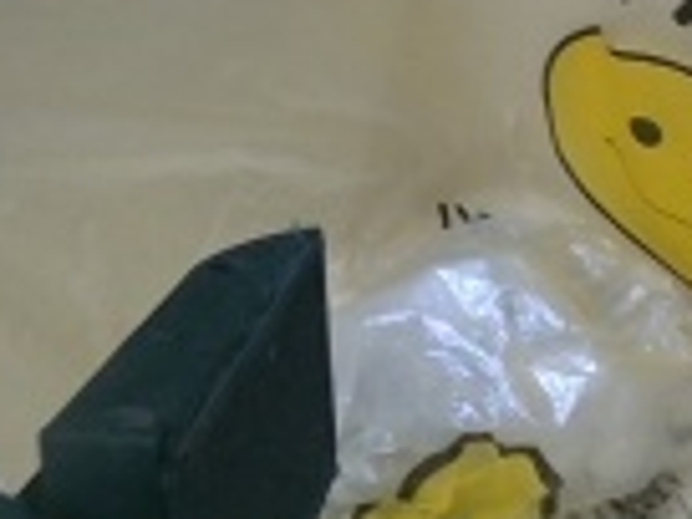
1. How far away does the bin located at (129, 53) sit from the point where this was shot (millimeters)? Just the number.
219
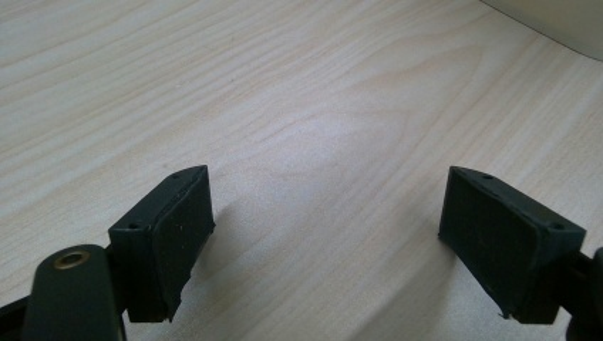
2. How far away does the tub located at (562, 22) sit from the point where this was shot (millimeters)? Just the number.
176
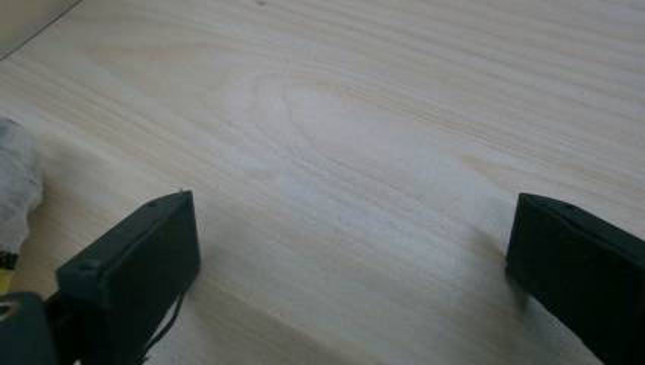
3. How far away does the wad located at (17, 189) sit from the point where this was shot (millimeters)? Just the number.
85
